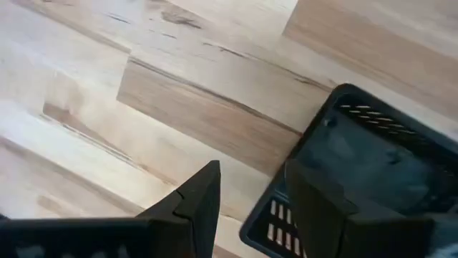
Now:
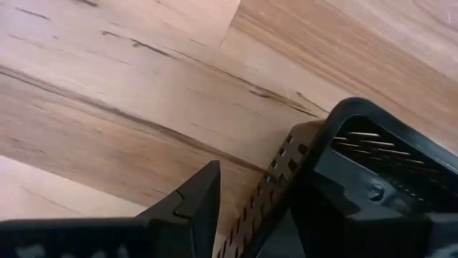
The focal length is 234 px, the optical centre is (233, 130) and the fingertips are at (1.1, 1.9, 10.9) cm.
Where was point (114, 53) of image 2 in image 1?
[209, 56]
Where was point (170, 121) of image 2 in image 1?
[240, 98]
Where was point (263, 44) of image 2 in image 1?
[304, 45]
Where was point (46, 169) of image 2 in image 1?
[172, 126]
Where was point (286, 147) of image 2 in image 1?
[314, 116]
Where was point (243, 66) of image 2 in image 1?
[290, 61]
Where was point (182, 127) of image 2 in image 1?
[247, 102]
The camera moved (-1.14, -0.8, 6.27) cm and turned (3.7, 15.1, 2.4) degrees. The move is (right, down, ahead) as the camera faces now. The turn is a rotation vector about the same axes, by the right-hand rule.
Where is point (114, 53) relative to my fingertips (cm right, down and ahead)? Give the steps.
Same point in image 1: (209, 56)
Lens distortion: small, but there's too little parallax to triangulate reliably
Depth: about 10.5 cm
Right of the camera = (x - centre x) * depth / focal length = (114 - 233) * 10.5 / 234 = -5.3 cm
Down from the camera = (y - centre y) * depth / focal length = (53 - 130) * 10.5 / 234 = -3.5 cm
From the fingertips = (right, down, depth) - fingertips = (-5.3, -3.5, 10.5) - (1.1, 1.9, 10.9) = (-6.4, -5.4, -0.4) cm
Between the fingers? no
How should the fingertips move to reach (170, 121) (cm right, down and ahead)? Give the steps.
Same point in image 1: (240, 98)
Lens distortion: small
Corrected for the turn = (240, 98) rotated by (-3.7, -15.1, -2.4) degrees = (176, 114)
Shift in y = 114 - 121 = -7 px, too small to triangulate
Depth: about 11.5 cm
Right of the camera = (x - centre x) * depth / focal length = (170 - 233) * 11.5 / 234 = -3.1 cm
Down from the camera = (y - centre y) * depth / focal length = (121 - 130) * 11.5 / 234 = -0.4 cm
From the fingertips = (right, down, depth) - fingertips = (-3.1, -0.4, 11.5) - (1.1, 1.9, 10.9) = (-4.2, -2.3, 0.6) cm
Between the fingers? no
